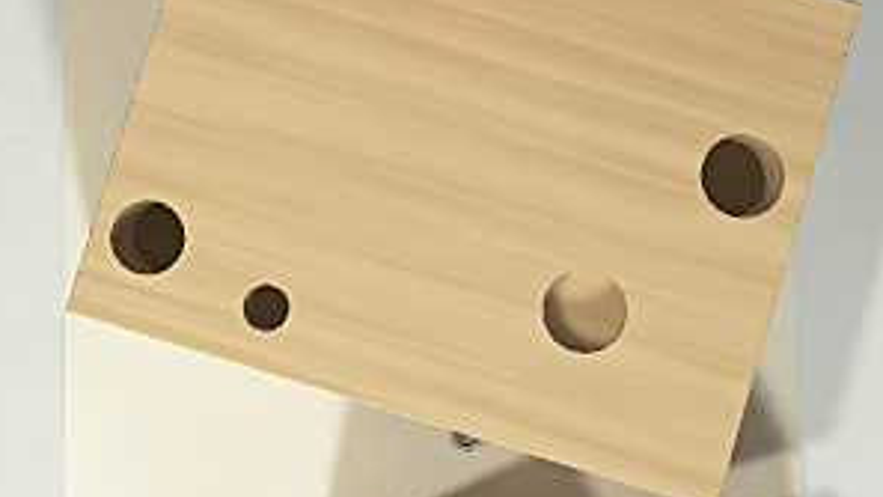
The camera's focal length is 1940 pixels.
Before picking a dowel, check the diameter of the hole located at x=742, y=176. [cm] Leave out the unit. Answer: 2.3
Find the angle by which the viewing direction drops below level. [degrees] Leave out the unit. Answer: 89
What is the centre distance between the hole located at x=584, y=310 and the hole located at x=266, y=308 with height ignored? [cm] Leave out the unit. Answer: 8.6
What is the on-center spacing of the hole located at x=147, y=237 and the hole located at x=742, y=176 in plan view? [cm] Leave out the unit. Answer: 16.2
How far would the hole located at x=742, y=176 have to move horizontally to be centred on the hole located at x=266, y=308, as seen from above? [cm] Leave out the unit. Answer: 13.4
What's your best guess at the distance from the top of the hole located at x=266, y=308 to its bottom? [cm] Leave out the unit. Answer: 2.3
